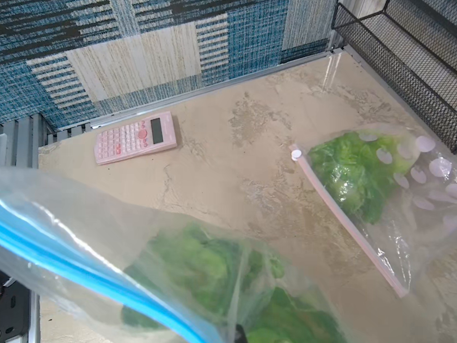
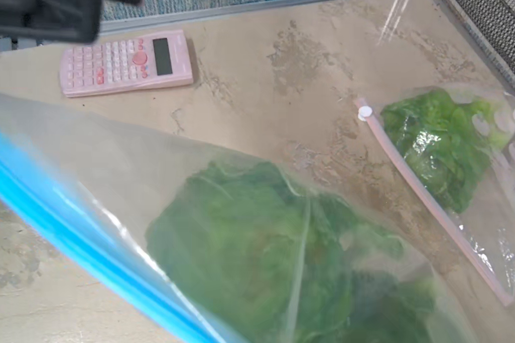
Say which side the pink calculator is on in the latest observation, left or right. left
